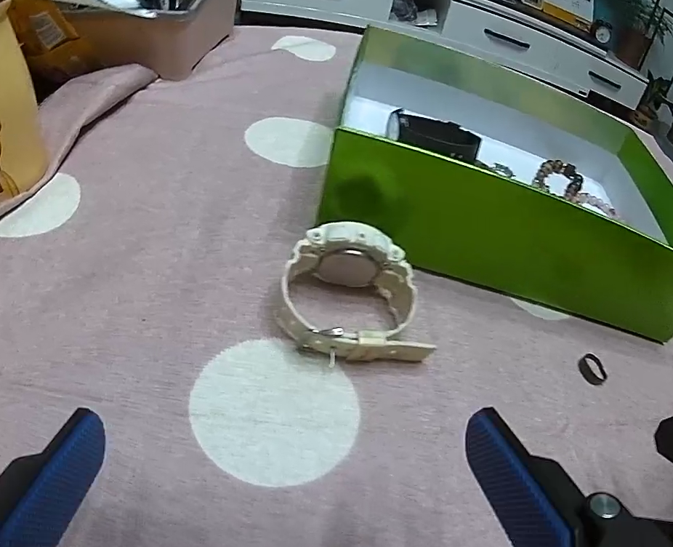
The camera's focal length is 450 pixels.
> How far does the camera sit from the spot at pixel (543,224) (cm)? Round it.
around 22 centimeters
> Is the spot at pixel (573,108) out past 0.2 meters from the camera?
yes
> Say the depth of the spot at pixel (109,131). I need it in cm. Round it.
around 29 centimeters
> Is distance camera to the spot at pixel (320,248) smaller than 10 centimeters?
no
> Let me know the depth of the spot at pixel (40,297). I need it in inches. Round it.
around 7 inches
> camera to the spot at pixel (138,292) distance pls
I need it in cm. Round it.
around 20 centimeters
